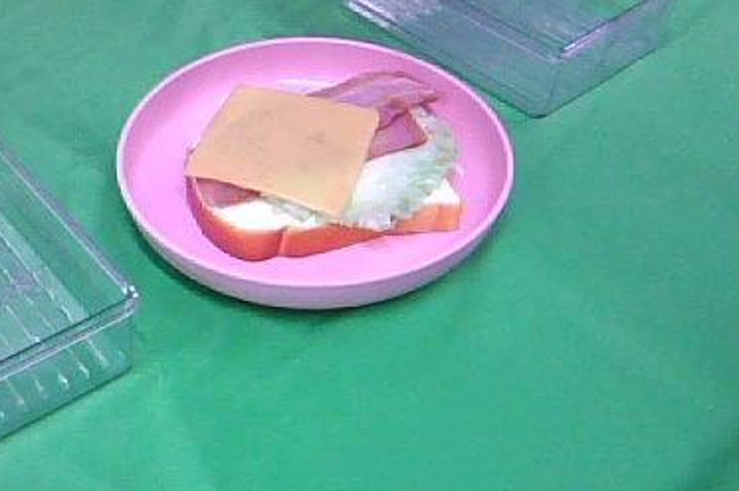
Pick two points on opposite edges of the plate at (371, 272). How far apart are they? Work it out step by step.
Real span ≈ 20.7 cm
Edge pixels: (117, 173), (512, 173)
Apparent span = 512 - 117 = 395 px
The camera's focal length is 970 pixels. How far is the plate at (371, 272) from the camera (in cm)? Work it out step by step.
Distance from the camera = focal length × real span / apparent span = 970 × 20.7 / 395 = 50.8 cm
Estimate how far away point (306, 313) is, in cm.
48.9
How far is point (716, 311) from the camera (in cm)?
48.5
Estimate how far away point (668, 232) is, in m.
0.52
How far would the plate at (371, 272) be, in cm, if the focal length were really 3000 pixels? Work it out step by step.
Distance from the camera = focal length × real span / apparent span = 3000 × 20.7 / 395 = 157.2 cm
